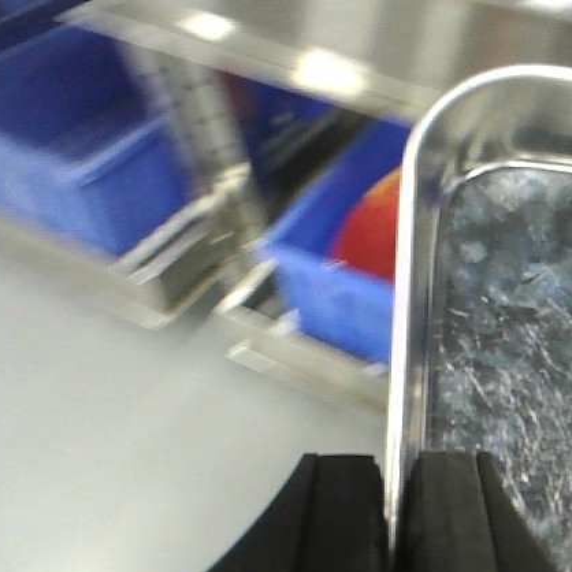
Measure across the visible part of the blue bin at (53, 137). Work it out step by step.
Physical size ≈ 44.9 cm
Endpoints: (11, 50), (109, 254)
Size in pixels = √((109 − 11)² + (254 − 50)²) = 226 px
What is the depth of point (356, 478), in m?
0.104
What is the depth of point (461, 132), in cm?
21.5
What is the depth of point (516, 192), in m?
0.208
